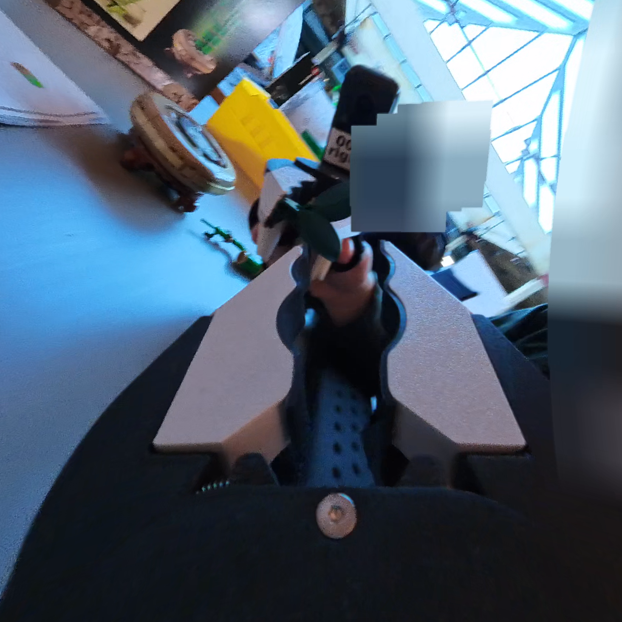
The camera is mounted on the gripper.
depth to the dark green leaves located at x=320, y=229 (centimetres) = 15.8
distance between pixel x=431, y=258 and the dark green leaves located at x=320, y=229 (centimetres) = 91.9
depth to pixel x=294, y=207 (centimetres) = 16.5
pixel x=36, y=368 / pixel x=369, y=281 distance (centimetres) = 25.2
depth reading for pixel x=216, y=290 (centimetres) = 30.0
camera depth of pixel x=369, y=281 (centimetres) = 33.4
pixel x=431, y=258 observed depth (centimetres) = 99.3
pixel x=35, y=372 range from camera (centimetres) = 15.4
